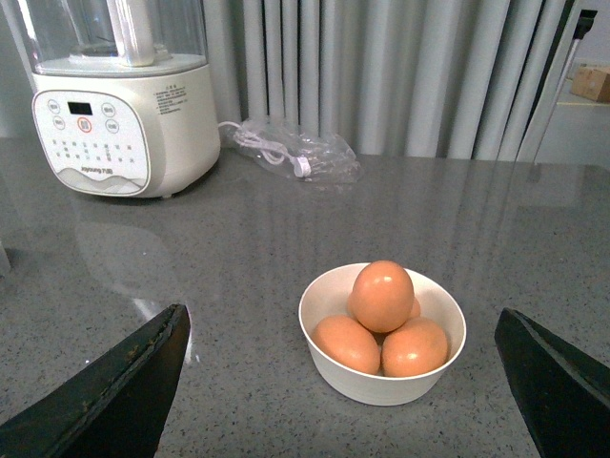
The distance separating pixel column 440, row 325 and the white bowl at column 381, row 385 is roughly 8 cm.
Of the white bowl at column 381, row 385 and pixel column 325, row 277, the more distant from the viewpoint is pixel column 325, row 277.
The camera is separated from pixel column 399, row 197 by 54 cm.
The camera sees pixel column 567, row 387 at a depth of 8 cm.
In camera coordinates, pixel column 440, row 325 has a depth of 28 cm.
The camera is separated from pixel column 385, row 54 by 62 cm.
